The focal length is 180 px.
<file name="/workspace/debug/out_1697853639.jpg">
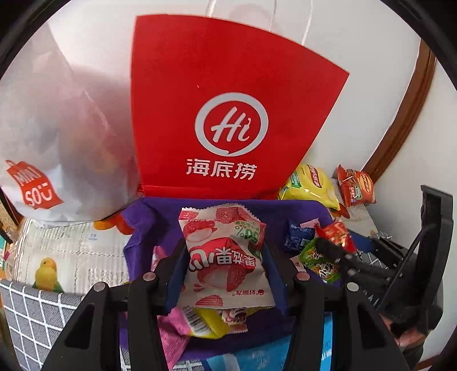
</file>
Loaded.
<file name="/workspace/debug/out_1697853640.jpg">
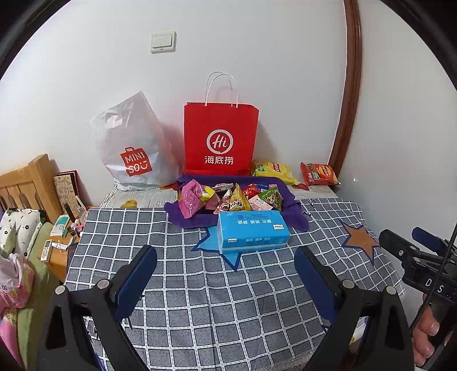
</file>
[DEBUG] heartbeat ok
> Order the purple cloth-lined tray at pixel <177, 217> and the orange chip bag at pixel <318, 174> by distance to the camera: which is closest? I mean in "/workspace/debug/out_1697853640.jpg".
The purple cloth-lined tray
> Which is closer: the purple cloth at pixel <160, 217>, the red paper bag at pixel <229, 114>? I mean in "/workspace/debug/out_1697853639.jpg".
The red paper bag
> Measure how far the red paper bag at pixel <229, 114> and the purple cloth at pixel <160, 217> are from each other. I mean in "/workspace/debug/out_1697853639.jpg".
Roughly 0.171 meters
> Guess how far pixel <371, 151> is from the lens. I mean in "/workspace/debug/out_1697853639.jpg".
Roughly 0.439 meters
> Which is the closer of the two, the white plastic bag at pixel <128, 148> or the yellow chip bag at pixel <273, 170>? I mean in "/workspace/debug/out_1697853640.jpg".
The white plastic bag
